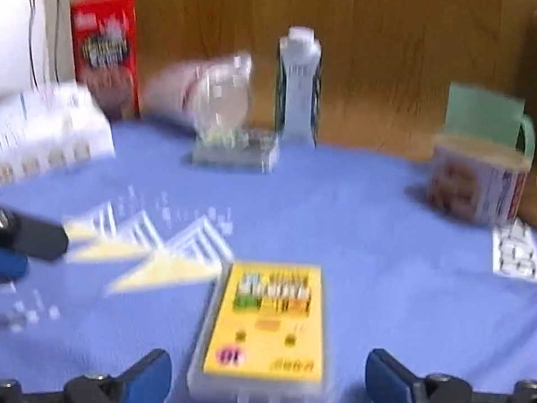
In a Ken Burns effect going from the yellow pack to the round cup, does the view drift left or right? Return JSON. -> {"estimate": "right"}
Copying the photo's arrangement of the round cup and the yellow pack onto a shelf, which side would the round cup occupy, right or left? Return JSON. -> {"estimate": "right"}
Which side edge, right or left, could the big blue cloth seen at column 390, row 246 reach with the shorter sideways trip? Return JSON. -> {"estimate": "right"}
